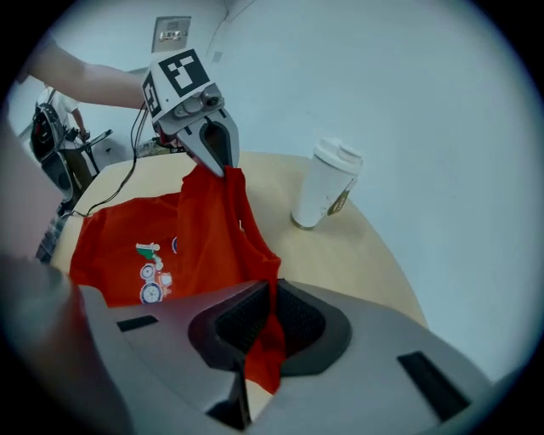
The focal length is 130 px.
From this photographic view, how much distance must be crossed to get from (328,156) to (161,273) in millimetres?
322

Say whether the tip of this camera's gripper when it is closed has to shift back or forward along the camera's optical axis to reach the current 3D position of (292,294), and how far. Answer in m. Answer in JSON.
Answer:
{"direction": "back", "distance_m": 0.026}

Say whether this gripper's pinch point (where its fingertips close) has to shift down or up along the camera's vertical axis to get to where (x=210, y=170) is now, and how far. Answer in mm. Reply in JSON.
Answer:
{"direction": "up", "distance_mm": 125}

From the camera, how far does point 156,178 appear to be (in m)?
0.313

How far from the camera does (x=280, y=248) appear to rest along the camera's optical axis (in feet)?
0.846

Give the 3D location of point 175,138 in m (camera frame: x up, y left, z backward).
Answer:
(0.110, 0.136, -0.139)

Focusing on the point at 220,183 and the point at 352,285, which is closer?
the point at 220,183

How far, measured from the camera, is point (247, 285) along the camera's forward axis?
97 mm

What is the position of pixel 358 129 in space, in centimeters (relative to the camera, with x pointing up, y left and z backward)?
(35.1, -34.5, -40.2)

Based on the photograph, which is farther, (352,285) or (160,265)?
(352,285)

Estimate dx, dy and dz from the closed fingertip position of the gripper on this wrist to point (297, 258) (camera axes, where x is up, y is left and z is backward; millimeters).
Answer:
(-32, -57, -144)

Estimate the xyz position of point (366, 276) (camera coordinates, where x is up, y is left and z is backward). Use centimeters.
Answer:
(-14.2, -22.3, -24.8)

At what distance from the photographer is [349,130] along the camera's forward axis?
43.1 cm

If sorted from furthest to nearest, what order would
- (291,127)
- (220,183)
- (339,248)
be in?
(291,127) > (339,248) > (220,183)

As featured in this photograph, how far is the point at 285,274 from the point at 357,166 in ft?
0.716

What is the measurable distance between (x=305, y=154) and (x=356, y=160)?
568mm

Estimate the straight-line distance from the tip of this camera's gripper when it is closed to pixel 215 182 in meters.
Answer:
0.169

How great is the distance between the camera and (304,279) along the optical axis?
0.224 m

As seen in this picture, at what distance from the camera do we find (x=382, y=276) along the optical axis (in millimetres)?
254

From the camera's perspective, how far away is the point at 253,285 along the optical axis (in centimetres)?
9.6

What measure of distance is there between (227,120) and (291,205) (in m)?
0.252

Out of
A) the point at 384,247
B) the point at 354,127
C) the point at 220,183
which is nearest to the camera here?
the point at 220,183

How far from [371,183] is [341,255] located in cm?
37.1

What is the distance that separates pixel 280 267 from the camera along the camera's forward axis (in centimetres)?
23.0

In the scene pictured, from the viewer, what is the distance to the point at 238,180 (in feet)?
0.612

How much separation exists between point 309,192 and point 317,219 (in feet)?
0.226

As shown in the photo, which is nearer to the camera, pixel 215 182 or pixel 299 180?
pixel 215 182
